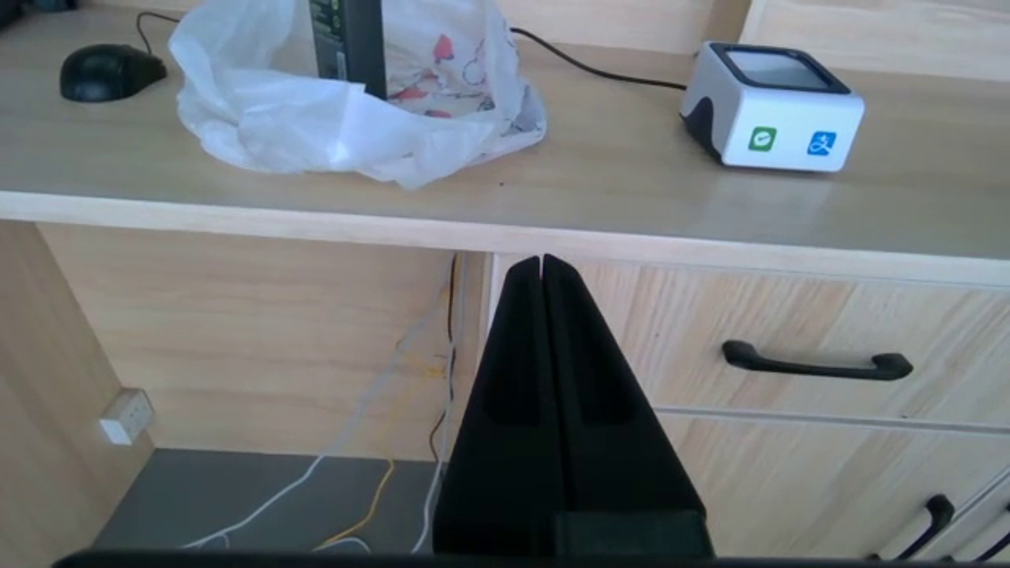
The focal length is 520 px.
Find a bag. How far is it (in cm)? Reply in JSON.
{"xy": [281, 120], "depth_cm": 25.4}
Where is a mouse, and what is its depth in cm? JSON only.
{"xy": [111, 71], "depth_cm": 41.7}
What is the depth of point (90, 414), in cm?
102.0
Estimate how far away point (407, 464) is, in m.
1.21
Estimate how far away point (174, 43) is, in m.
0.35
